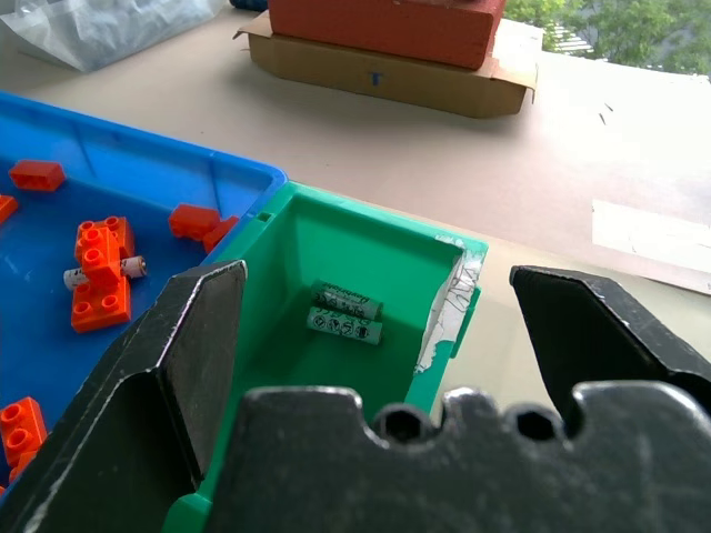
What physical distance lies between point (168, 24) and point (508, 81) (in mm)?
446

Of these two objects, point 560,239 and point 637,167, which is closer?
point 560,239

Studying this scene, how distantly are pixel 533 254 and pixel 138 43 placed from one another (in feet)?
1.77

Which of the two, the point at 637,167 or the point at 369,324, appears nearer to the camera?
the point at 369,324

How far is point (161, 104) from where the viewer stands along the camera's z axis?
1.479 ft

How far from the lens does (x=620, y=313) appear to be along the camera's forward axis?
0.07m

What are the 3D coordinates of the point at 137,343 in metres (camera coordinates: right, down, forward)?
(-0.030, 0.011, 0.062)

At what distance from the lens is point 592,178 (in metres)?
0.38

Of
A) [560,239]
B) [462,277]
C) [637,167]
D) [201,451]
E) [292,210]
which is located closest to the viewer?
[201,451]

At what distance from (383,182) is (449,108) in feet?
0.47

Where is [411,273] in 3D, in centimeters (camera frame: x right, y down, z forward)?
(3.3, 0.4, 23.9)

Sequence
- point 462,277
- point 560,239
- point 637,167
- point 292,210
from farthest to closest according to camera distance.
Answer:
point 637,167
point 560,239
point 292,210
point 462,277

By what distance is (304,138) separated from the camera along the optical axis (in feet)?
1.33

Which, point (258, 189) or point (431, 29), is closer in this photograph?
point (258, 189)

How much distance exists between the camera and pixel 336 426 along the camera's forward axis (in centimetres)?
4.9

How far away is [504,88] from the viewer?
428mm

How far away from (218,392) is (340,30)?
44.5cm

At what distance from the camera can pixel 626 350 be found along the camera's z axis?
2.51 inches

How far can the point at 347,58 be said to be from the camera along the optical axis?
448 millimetres

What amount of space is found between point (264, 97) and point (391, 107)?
0.437ft

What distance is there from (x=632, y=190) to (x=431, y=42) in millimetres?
226

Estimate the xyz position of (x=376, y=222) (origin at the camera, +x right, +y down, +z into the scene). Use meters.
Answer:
(0.013, -0.022, 0.226)

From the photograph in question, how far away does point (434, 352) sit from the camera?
0.18m
